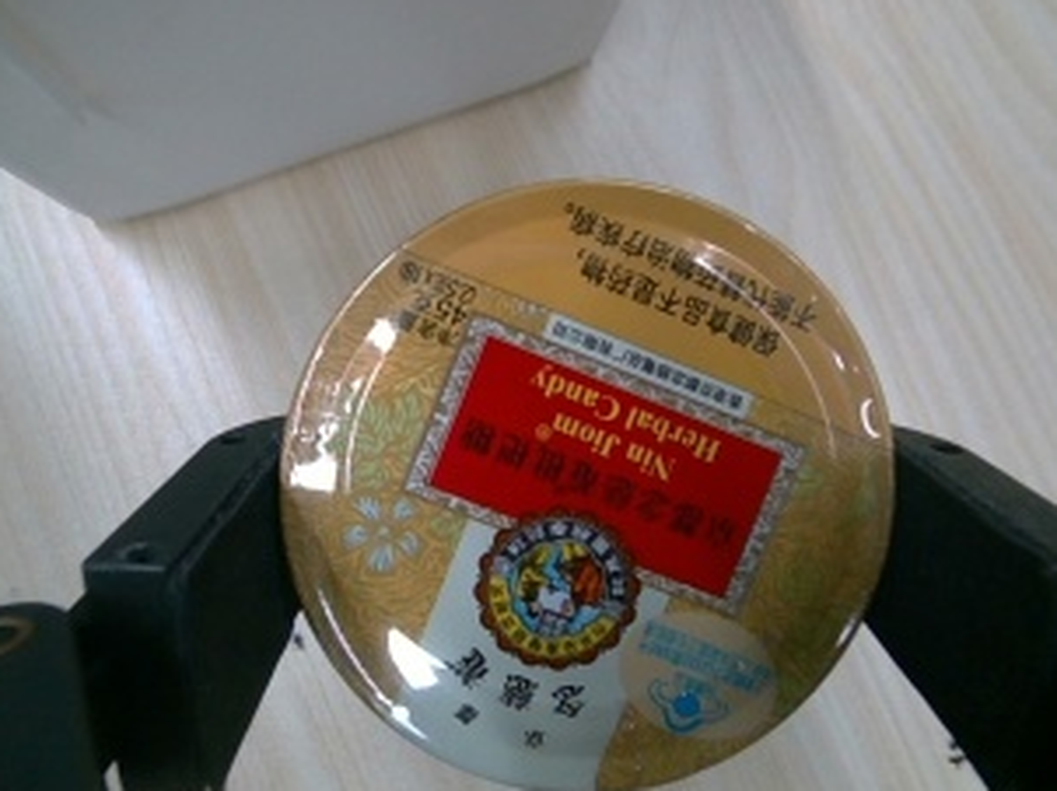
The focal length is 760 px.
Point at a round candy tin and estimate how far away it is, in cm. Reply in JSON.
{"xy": [589, 439], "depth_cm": 8.2}
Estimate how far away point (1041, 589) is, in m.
0.07
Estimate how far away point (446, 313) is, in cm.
8.2
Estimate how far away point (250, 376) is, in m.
0.21
